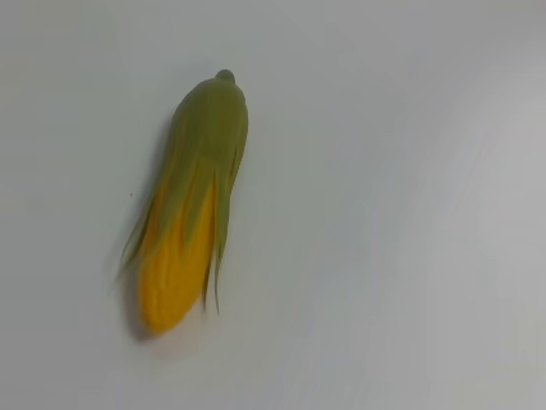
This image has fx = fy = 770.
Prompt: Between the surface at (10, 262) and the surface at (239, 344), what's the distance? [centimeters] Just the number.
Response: 14.4

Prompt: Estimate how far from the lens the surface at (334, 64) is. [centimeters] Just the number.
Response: 57.8

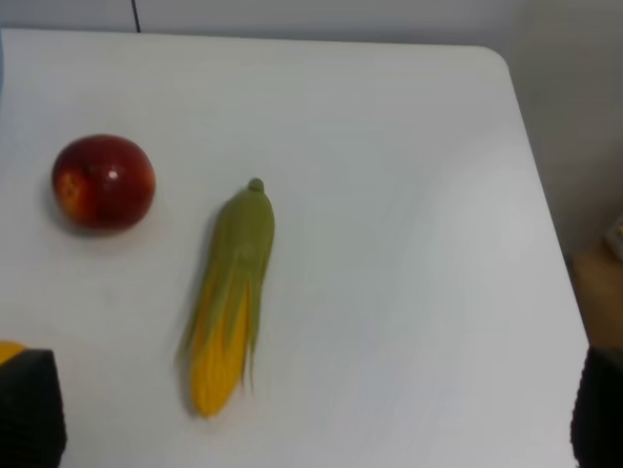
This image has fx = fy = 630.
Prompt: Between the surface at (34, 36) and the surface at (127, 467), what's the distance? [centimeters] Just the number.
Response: 44.2

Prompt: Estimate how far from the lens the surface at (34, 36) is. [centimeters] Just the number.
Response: 64.3

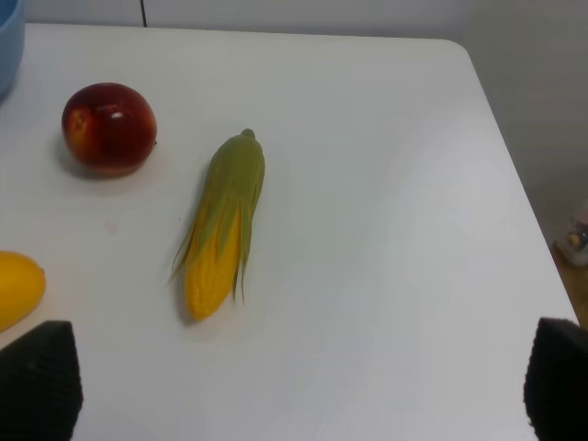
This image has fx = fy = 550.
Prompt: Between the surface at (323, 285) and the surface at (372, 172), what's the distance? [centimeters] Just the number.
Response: 14.2

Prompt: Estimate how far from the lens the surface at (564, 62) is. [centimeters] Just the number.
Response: 75.4

